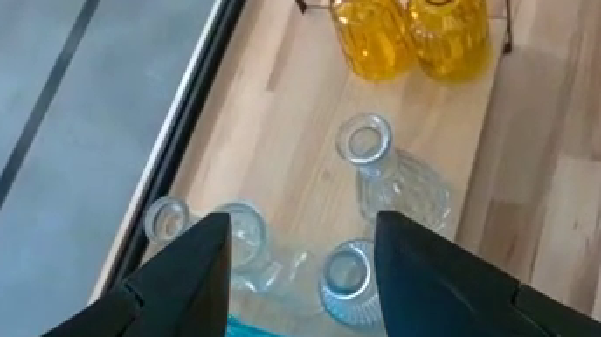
If you push the yellow vase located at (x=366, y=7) sideways from its right side, as seen from the camera, does it move away from the gripper or toward the gripper? Answer in JSON. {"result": "toward the gripper"}
For the yellow vase to stay on its side of the gripper but get farther away, must it move right or left in the camera's view? Answer in JSON. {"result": "right"}
